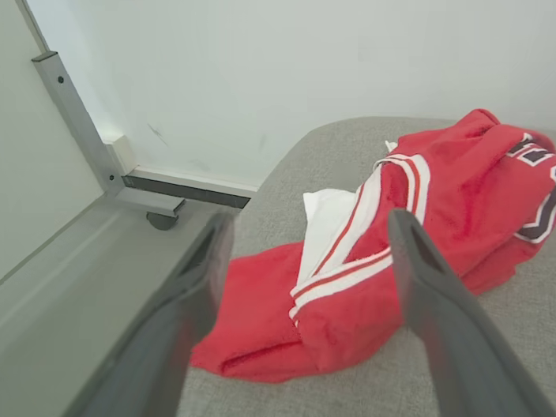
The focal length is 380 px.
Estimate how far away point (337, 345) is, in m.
0.194
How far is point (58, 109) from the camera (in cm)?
72.6
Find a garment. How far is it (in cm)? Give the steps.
Location: (477, 175)
Opposite edges: (225, 375), (548, 139)
Span in pixels = sqrt((548 - 225)^2 + (375 - 139)^2) = 400 px
Physical span ≈ 23.0 cm
Distance from the camera = focal length * physical span / span in pixels = 380 * 23.0 / 400 = 21.9 cm
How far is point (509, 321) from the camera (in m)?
0.215
